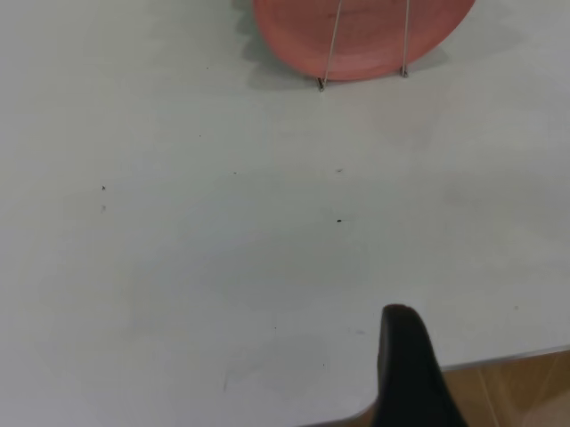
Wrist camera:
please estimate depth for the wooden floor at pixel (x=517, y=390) 41.0 cm
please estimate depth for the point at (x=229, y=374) 41.5 cm
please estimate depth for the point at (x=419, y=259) 45.3 cm
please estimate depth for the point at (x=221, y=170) 49.8 cm
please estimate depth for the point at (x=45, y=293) 44.9 cm
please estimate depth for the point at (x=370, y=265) 45.1 cm
